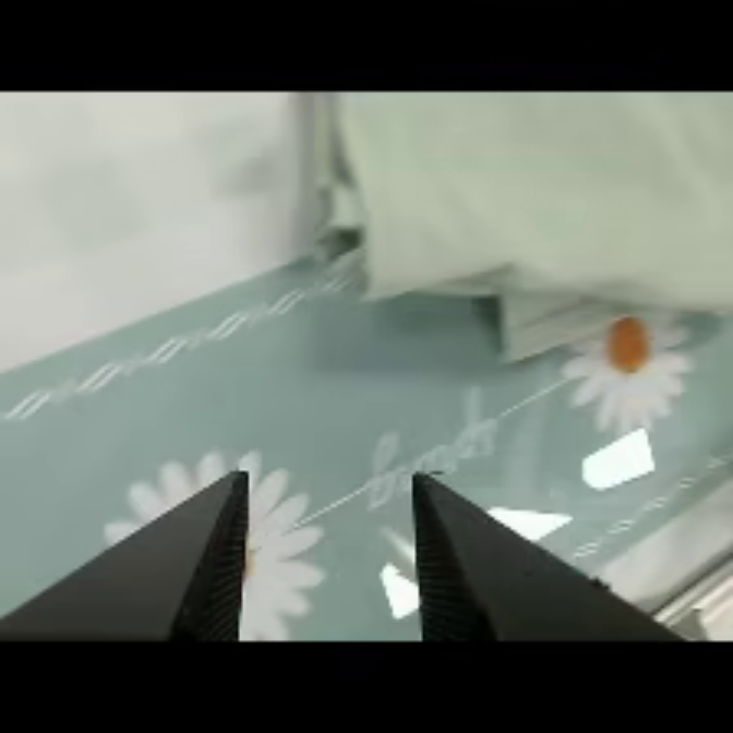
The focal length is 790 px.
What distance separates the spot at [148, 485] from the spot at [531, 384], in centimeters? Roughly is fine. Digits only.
24
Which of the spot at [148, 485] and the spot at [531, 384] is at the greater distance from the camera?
spot at [531, 384]
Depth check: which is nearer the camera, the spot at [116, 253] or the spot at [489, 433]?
spot at [116, 253]
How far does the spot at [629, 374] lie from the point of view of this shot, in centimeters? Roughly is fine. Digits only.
53
